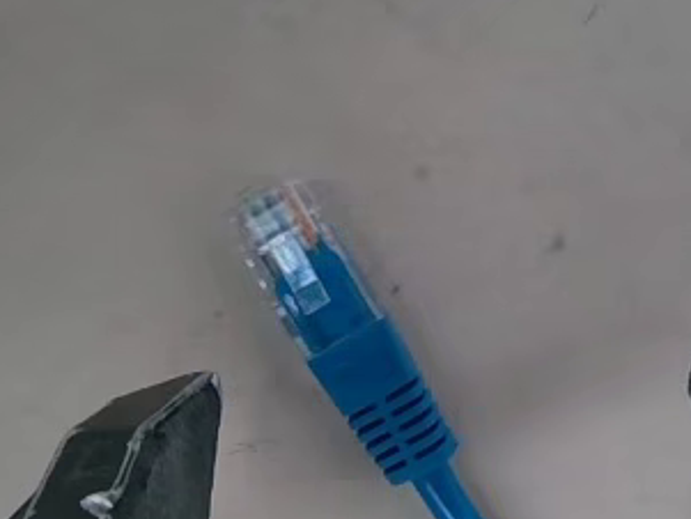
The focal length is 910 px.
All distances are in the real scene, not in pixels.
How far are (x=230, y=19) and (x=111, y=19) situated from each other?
0.59 inches

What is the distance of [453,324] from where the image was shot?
0.121 metres

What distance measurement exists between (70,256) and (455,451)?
0.178 ft

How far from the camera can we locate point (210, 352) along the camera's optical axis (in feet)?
0.384

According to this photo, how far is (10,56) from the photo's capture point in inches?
4.57

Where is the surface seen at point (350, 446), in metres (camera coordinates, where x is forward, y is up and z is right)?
(0.118, -0.024, 0.001)

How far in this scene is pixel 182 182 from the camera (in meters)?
0.118

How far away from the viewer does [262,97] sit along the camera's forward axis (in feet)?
0.392

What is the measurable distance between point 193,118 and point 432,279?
0.123ft

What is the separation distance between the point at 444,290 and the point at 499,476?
26 mm

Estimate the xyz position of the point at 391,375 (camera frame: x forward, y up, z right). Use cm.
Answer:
(10.9, -1.4, 0.6)

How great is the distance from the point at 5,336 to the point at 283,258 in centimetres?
3.6

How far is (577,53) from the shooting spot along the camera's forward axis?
0.409ft

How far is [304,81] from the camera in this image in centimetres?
12.0

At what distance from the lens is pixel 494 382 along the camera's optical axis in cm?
12.1

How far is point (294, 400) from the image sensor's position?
0.387 feet

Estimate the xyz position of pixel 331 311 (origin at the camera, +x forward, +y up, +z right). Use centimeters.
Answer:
(11.0, -0.6, -0.2)
